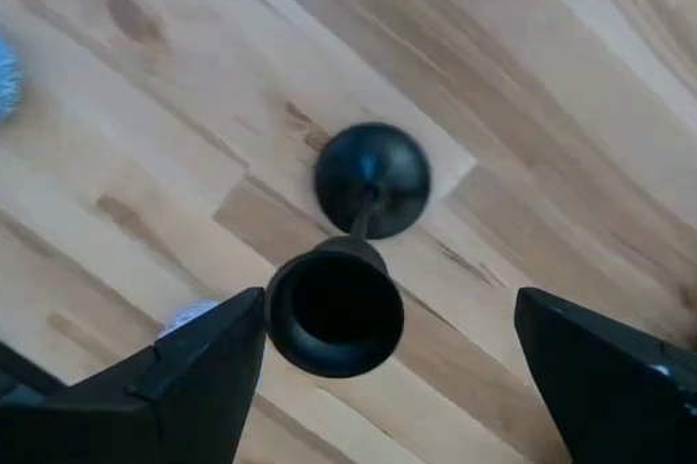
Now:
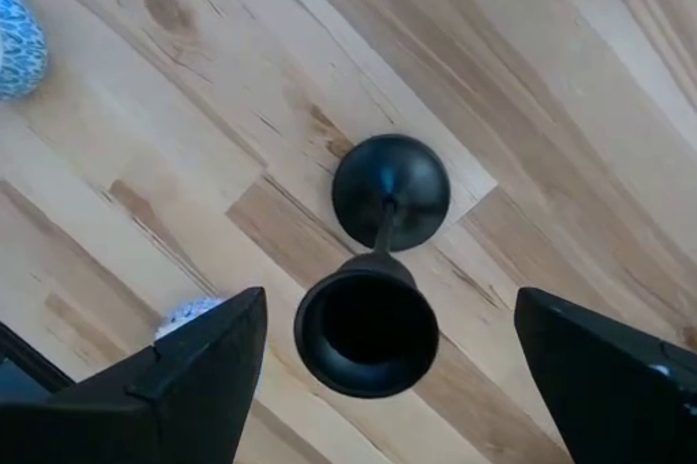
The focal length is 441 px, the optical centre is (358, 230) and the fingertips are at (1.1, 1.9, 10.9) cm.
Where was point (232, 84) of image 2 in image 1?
[206, 89]
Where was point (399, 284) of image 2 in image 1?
[359, 262]
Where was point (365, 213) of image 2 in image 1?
[350, 203]
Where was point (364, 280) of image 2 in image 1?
[327, 261]
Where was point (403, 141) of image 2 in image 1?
[379, 128]
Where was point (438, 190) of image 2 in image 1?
[418, 173]
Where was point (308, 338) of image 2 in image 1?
[278, 321]
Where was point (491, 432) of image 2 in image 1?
[498, 408]
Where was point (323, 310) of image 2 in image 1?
[292, 293]
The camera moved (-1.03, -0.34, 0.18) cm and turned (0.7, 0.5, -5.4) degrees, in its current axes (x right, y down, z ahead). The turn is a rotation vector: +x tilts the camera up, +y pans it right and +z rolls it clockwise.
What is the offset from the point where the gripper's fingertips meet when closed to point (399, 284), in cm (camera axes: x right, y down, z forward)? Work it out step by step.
Same point in image 1: (359, 262)
Lens distortion: small
With the camera's turn undone = (359, 262) rotated by (-0.7, -0.5, 5.4) degrees = (352, 267)
Shift in x = 352 - 399 = -47 px
Pixels from centre = 352 - 358 = -6 px
Depth = (focal length * move right - pixels from centre * move ahead) / shift = (441 * (-1.03) - (-6) * 0.18) / (-47) = (-454.23 - (-1.08)) / (-47) = -453.15 / (-47) = 9.6 cm
Right of the camera = (x - centre x) * depth / focal length = (399 - 358) * 9.6 / 441 = 0.9 cm
Down from the camera = (y - centre y) * depth / focal length = (284 - 230) * 9.6 / 441 = 1.2 cm
From the fingertips = (right, down, depth) - fingertips = (0.9, 1.2, 9.6) - (1.1, 1.9, 10.9) = (-0.2, -0.7, -1.3) cm
Between the fingers? maybe
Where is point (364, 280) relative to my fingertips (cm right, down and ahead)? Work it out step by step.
Same point in image 1: (327, 261)
Lens distortion: small
With the camera's turn undone = (327, 261) rotated by (-0.7, -0.5, 5.4) degrees = (320, 263)
Shift in x = 320 - 364 = -44 px
Pixels from centre = 320 - 358 = -38 px
Depth = (focal length * move right - pixels from centre * move ahead) / shift = (441 * (-1.03) - (-38) * 0.18) / (-44) = (-454.23 - (-6.84)) / (-44) = -447.39 / (-44) = 10.2 cm
Right of the camera = (x - centre x) * depth / focal length = (364 - 358) * 10.2 / 441 = 0.1 cm
Down from the camera = (y - centre y) * depth / focal length = (280 - 230) * 10.2 / 441 = 1.2 cm
From the fingertips = (right, down, depth) - fingertips = (0.1, 1.2, 10.2) - (1.1, 1.9, 10.9) = (-1.0, -0.7, -0.7) cm
Between the fingers? yes
